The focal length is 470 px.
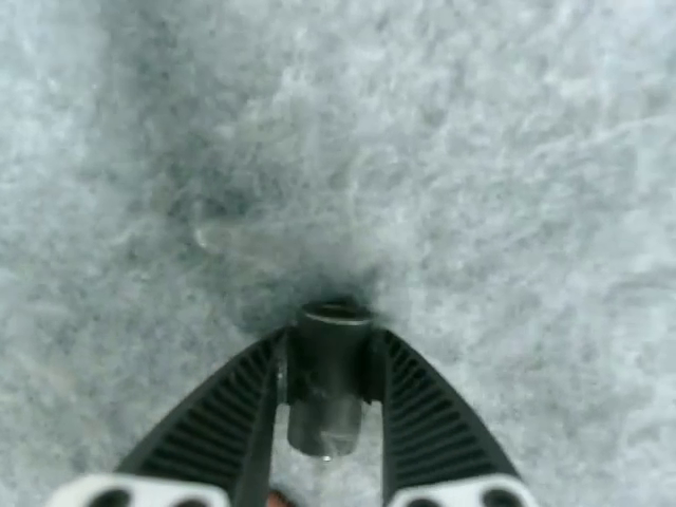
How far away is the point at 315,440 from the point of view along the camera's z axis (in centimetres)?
12.4

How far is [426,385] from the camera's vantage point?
0.10m

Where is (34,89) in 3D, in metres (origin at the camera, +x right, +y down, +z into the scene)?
(-0.100, -0.052, 0.151)

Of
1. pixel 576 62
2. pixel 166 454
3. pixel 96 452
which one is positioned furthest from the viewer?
pixel 96 452

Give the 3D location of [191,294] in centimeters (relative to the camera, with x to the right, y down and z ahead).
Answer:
(-5.0, 1.3, 14.9)

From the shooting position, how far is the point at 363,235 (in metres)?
0.14

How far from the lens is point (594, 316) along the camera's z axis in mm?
126

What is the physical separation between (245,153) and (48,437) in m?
0.13

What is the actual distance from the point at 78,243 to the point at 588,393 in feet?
0.53

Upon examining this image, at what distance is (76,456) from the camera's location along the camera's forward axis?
169mm

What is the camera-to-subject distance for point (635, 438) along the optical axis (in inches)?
5.11

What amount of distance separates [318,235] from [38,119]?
9.9 cm

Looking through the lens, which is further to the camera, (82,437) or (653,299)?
(82,437)

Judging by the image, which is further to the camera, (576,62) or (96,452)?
(96,452)

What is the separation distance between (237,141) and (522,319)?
0.10 metres

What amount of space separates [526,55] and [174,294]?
121 mm

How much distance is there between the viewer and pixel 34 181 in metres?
0.16

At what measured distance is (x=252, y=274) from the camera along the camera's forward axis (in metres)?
0.14

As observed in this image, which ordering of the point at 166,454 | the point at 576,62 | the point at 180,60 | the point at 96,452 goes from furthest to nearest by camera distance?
the point at 96,452
the point at 180,60
the point at 576,62
the point at 166,454

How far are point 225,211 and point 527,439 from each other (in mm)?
110

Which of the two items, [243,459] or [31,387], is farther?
[31,387]

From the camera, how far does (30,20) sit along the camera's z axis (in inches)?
5.78

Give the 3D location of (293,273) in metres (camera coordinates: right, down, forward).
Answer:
(-0.017, 0.006, 0.142)
